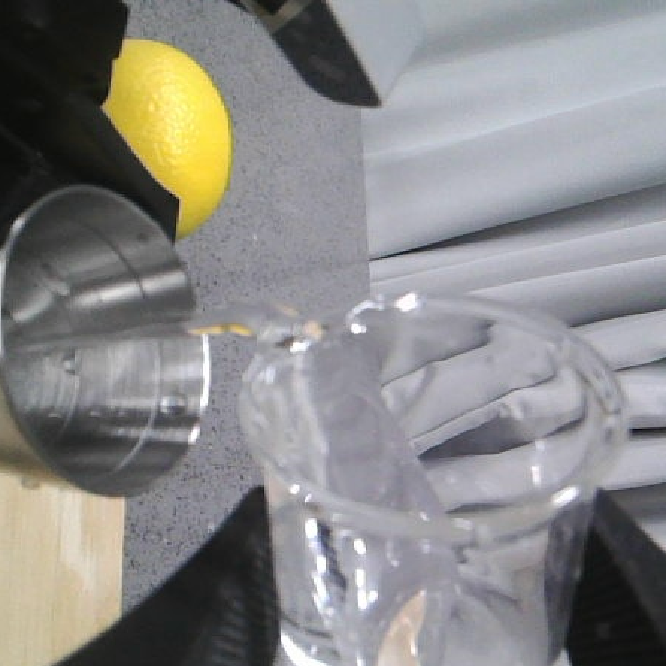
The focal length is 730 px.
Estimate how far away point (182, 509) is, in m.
0.379
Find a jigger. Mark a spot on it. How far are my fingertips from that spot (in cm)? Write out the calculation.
Where the fingertips would meet: pixel (436, 540), depth ≈ 11.7 cm
Jigger: pixel (100, 414), depth ≈ 12.6 cm
Ahead = object depth − fingertip depth = 12.6 − 11.7 = 0.9 cm
Right of the fingertips ≈ -5.7 cm
Down from the fingertips ≈ -1.9 cm
Straight-line distance = √(ahead² + right² + down²) = √(0.9² + (-5.7)² + (-1.9)²) = 6.1 cm
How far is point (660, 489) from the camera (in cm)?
55.8
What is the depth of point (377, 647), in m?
0.102
